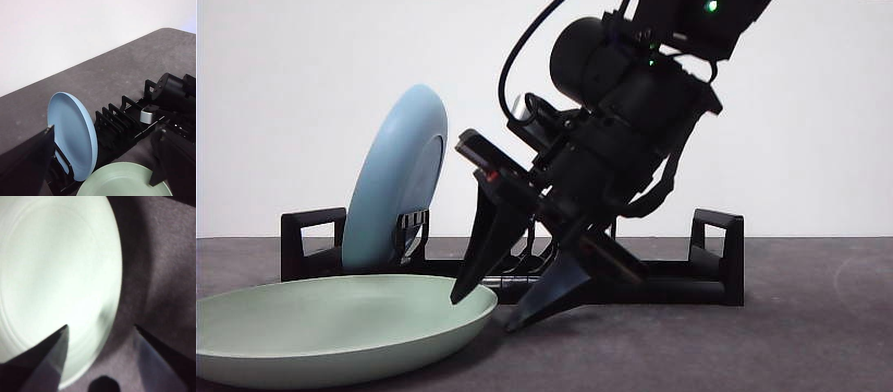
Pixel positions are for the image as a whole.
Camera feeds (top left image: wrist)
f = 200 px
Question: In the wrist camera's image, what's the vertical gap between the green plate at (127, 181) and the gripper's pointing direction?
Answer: down by 279 mm

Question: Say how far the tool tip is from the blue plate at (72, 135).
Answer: 373 mm

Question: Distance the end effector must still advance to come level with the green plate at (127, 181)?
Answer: 248 mm

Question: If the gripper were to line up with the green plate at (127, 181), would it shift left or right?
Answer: right

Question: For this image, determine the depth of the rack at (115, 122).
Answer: 518 mm

